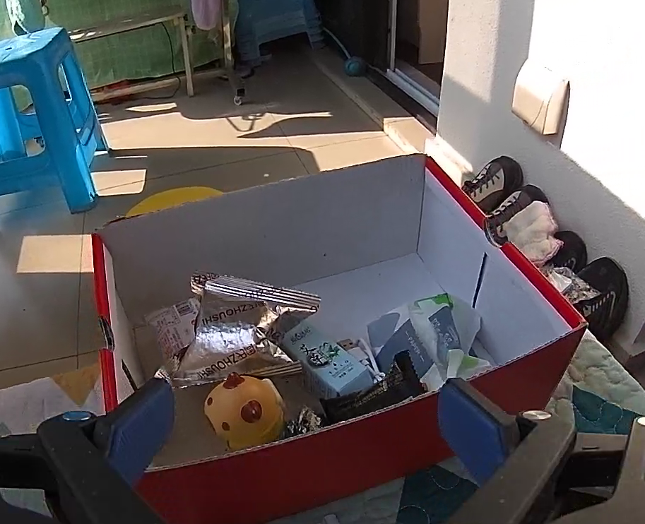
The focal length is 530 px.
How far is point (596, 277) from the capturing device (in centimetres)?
76.1

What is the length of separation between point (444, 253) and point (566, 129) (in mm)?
543

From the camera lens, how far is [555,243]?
812 millimetres

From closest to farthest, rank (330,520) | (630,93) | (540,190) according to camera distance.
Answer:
(330,520) < (630,93) < (540,190)

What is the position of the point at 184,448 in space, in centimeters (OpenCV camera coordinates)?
(-9.7, 13.3, 35.1)

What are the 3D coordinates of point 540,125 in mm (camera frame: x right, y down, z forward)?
(379, -236, 845)

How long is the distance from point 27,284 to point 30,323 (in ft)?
0.428

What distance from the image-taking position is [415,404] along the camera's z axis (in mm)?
257

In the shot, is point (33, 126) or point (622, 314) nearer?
point (622, 314)

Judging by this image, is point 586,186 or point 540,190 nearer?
point 586,186

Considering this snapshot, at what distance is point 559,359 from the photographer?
30.2 cm

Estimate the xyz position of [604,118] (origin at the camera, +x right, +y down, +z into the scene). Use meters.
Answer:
(0.447, -0.225, 0.732)

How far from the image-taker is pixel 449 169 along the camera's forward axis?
1.239m

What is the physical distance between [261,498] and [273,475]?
0.099ft

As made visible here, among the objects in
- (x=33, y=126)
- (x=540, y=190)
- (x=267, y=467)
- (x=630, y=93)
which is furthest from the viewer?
(x=33, y=126)

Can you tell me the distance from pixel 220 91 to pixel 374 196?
153.8 cm

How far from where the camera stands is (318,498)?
305 millimetres

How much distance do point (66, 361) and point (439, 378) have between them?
32.08 inches

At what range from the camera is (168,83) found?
1830 mm

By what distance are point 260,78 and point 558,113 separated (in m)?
1.322

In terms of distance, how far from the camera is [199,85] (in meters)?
1.870

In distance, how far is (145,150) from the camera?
1.508 metres

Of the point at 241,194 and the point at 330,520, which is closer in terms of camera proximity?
the point at 330,520
